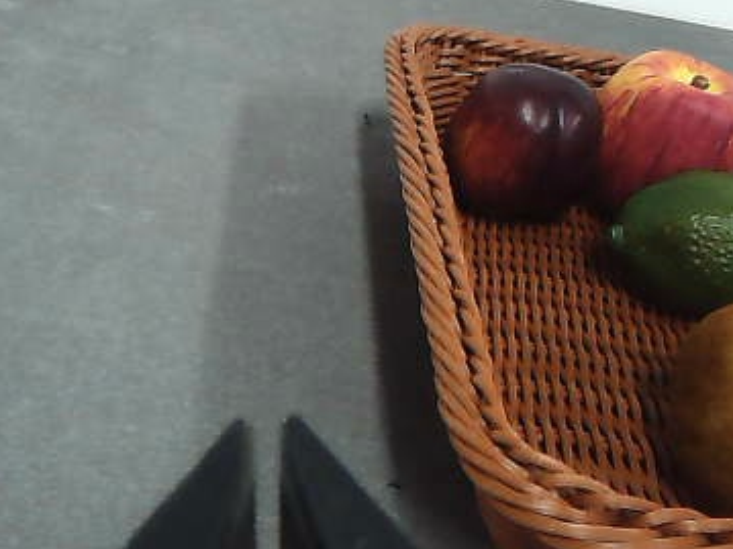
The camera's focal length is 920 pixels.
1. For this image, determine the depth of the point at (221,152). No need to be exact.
It's about 41 centimeters away.
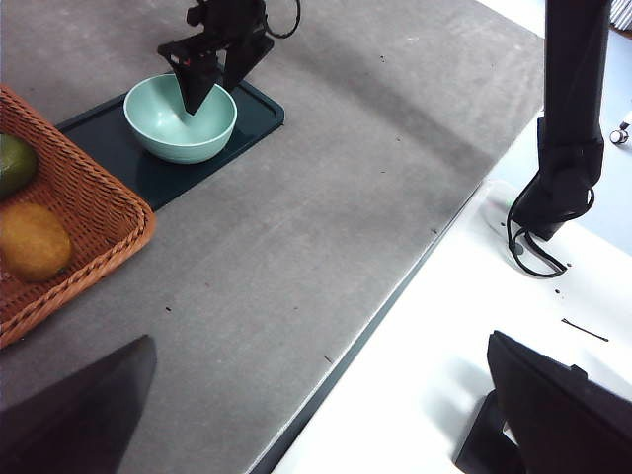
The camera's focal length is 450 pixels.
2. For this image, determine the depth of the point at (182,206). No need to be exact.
It's about 50 centimeters away.
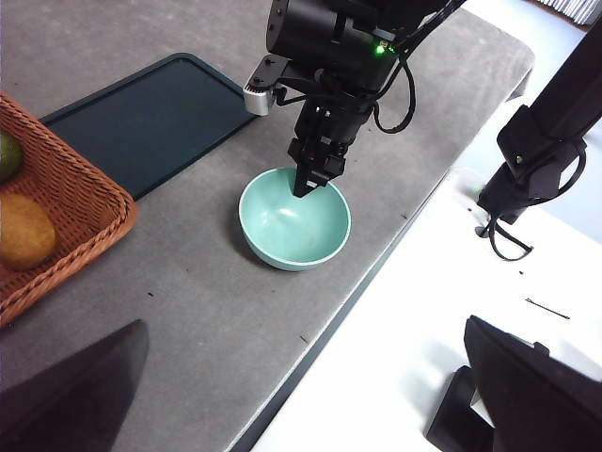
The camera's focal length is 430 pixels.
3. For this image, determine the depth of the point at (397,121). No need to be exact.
It's about 67 centimeters away.
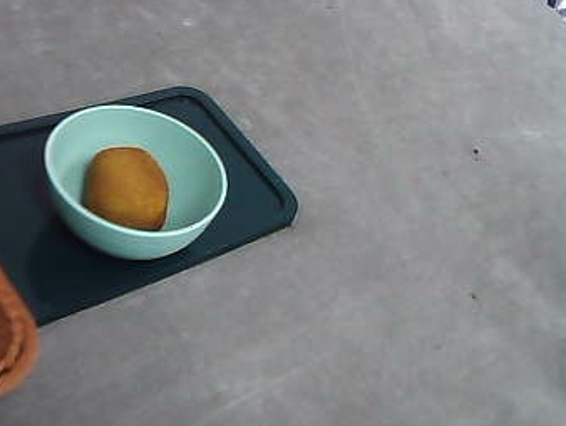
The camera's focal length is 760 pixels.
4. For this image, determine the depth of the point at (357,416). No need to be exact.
It's about 51 centimeters away.
